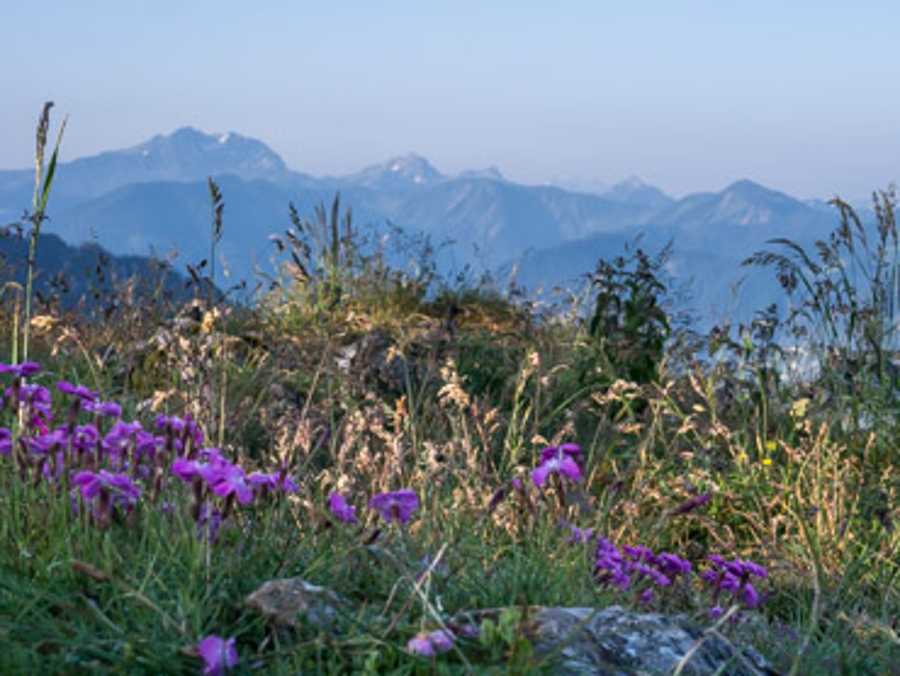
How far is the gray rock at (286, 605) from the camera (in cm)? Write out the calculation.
Edge pixels: (255, 588), (334, 620)
Physical span ≈ 17.2 cm
Span in the image = √((334 - 255)² + (620 - 588)²) = 85 px
Focal length ≈ 1160 px
Distance = focal length · physical span / span in the image = 1160 · 17.2 / 85 = 234.7 cm
